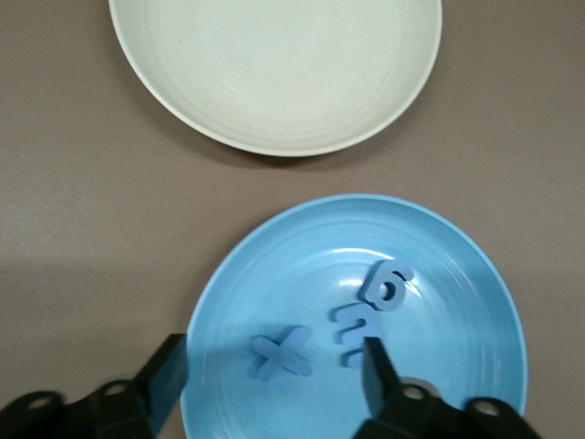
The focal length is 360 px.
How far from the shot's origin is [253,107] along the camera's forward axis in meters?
0.22

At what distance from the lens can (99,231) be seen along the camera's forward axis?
0.691ft

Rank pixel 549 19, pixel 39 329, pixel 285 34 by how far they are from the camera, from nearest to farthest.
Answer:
pixel 39 329, pixel 285 34, pixel 549 19

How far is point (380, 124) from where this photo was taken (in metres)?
0.21

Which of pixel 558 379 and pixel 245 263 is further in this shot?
pixel 558 379

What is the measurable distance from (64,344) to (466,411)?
205mm

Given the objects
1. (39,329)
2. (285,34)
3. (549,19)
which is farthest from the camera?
(549,19)

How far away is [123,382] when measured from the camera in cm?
11.4

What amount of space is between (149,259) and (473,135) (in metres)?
0.23

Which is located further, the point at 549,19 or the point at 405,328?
the point at 549,19

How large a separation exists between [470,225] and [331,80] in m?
0.13

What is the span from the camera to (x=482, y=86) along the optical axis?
254mm

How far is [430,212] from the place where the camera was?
0.21 meters

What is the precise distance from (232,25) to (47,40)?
0.11 m

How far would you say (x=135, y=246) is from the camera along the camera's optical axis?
0.21m

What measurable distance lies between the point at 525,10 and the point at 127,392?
34.3cm

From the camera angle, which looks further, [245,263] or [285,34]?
[285,34]

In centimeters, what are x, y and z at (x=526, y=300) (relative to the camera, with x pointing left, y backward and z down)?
(-16.0, -24.2, 5.6)

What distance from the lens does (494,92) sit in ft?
0.83

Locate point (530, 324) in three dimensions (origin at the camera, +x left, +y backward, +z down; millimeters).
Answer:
(-162, -240, 71)

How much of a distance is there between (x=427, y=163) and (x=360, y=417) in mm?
167

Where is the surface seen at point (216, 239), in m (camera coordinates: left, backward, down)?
(0.046, -0.219, 0.012)

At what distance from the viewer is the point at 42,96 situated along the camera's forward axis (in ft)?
0.70
